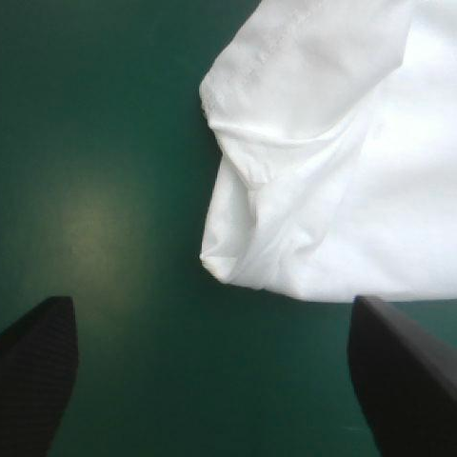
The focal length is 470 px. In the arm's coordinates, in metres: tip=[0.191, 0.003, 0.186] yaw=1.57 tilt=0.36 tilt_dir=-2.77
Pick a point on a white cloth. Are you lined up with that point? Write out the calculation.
White cloth: pixel (364, 116)
Spot straight below the gripper: (241, 272)
Offset right in the picture: about 0.055 m
Offset up in the picture: about 0.067 m
Picture right, in the arm's axes = (cos(yaw), sin(yaw)) = (cos(1.57), sin(1.57)) = (0.001, 1.000)
Picture up, in the arm's axes = (-sin(yaw), cos(yaw)) = (-1.000, 0.001)
Move = offset right * picture right + offset up * picture up = 0.055 * (0.001, 1.000) + 0.067 * (-1.000, 0.001) = (-0.067, 0.055) m
New position = tip + move = (0.191, 0.003) + (-0.067, 0.055) = (0.124, 0.058) m
Distance to move = sqrt((-0.067)^2 + 0.055^2) = 0.087 m
Lined up (within 0.02 m)? 0.087 >= 0.02, so no
